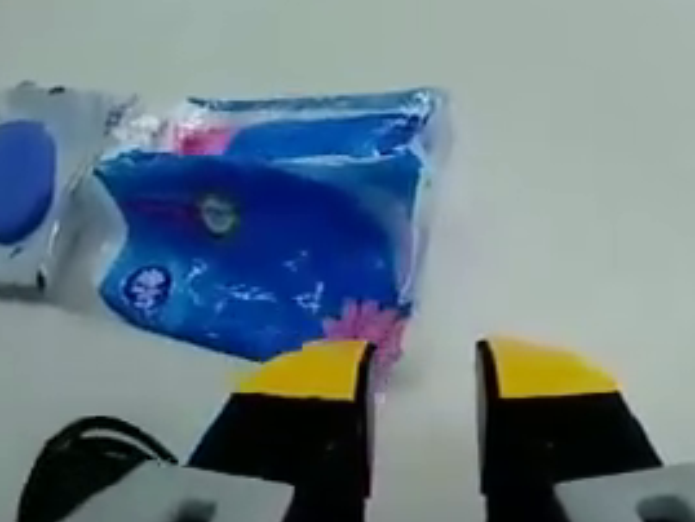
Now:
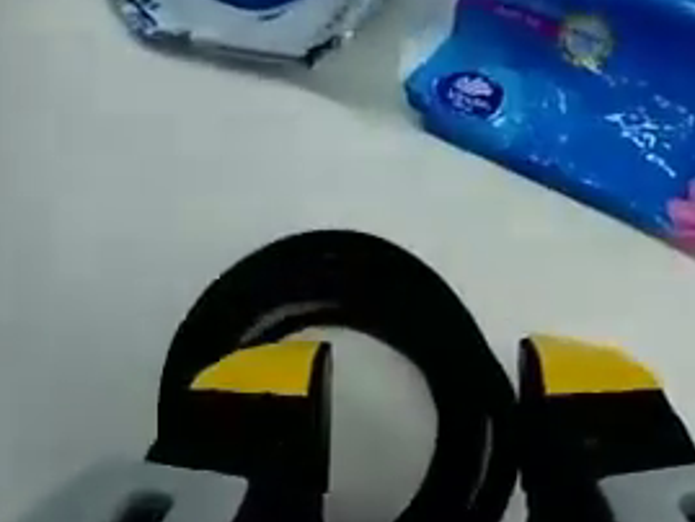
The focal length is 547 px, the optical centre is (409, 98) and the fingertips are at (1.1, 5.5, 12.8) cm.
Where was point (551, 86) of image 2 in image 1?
[201, 263]
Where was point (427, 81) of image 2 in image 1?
[117, 283]
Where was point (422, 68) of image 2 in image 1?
[111, 273]
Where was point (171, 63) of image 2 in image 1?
out of view
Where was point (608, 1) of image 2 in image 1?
[222, 176]
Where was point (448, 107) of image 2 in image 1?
[135, 301]
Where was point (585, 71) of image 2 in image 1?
[222, 242]
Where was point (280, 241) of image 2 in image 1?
[60, 433]
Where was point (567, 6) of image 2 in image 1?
[195, 190]
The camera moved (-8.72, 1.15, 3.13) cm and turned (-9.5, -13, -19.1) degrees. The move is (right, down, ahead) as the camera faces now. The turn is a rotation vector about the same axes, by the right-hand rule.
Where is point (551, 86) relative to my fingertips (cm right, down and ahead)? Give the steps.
Match in image 1: (201, 263)
Lens distortion: too large to triangulate
Estimated depth ~ 16.9 cm
Right of the camera = (x - centre x) * depth / focal length = (551 - 409) * 16.9 / 547 = 4.4 cm
Down from the camera = (y - centre y) * depth / focal length = (86 - 98) * 16.9 / 547 = -0.4 cm
Offset = (right, down, depth) - fingertips = (4.4, -0.4, 16.9) - (1.1, 5.5, 12.8) = (3.3, -5.9, 4.1) cm
Between the fingers? no
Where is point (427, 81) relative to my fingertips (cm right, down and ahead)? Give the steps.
Match in image 1: (117, 283)
Lens distortion: too large to triangulate
Estimated depth ~ 17.9 cm
Right of the camera = (x - centre x) * depth / focal length = (427 - 409) * 17.9 / 547 = 0.6 cm
Down from the camera = (y - centre y) * depth / focal length = (81 - 98) * 17.9 / 547 = -0.6 cm
Offset = (right, down, depth) - fingertips = (0.6, -0.6, 17.9) - (1.1, 5.5, 12.8) = (-0.5, -6.1, 5.1) cm
Between the fingers? no
